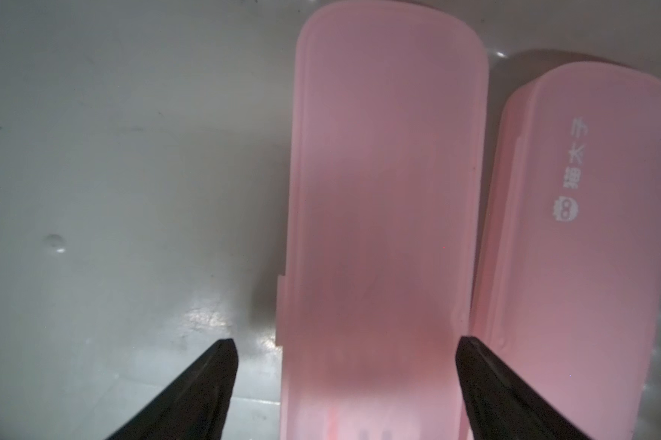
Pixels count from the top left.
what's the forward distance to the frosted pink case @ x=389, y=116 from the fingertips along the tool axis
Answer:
around 4.0 cm
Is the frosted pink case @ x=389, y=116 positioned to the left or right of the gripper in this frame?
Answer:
right
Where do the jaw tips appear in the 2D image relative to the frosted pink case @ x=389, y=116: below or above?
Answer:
below
